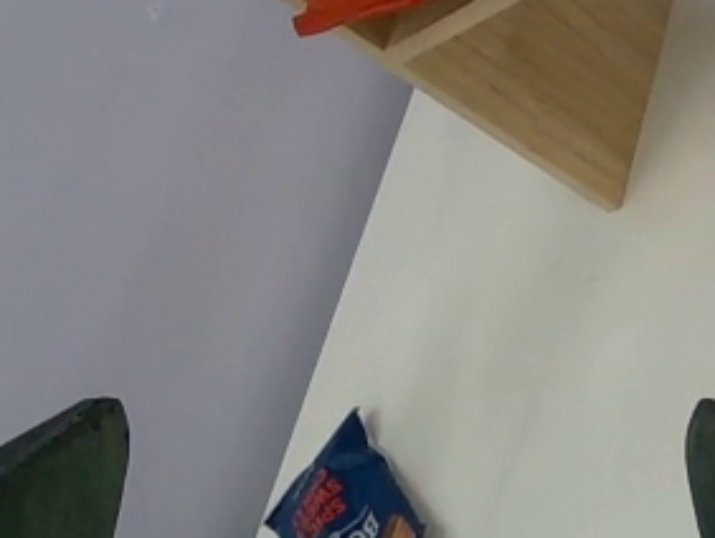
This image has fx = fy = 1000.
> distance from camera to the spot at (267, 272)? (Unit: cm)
103.3 centimetres or so.
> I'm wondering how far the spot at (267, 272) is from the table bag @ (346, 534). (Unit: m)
It's about 0.342 metres.
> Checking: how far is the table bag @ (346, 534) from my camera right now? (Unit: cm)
The table bag @ (346, 534) sits about 77.0 centimetres away.
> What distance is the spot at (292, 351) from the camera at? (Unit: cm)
That's 103.9 centimetres.
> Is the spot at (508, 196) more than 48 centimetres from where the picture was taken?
Yes.
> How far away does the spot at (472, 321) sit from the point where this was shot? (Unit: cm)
80.0 centimetres, roughly.
